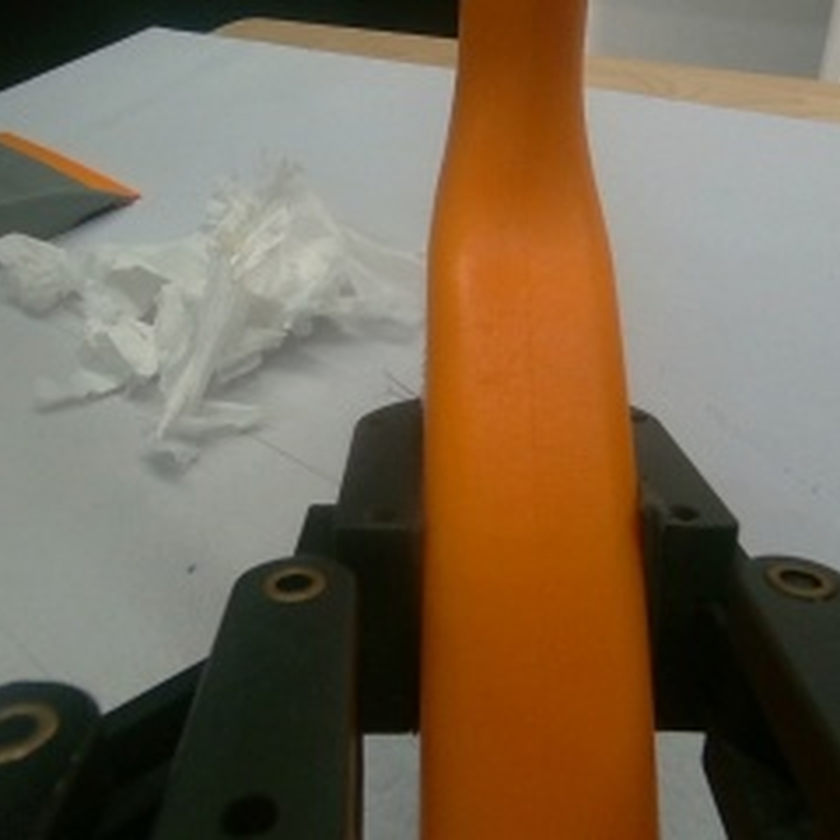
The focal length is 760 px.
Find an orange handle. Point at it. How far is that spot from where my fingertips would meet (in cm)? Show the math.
Where the fingertips would meet: at (492, 463), depth ~ 11.2 cm
Orange handle: at (540, 743), depth ~ 6.8 cm
Forward = object depth - fingertip depth = 6.8 - 11.2 = -4.4 cm
Right of the fingertips ~ 0.1 cm
Down from the fingertips ~ 2.3 cm
Distance = sqrt(forward**2 + right**2 + down**2) = sqrt((-4.4)**2 + 0.1**2 + 2.3**2) = 5.0 cm
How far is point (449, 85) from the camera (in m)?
0.467
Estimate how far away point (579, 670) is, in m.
0.070
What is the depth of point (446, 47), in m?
0.589
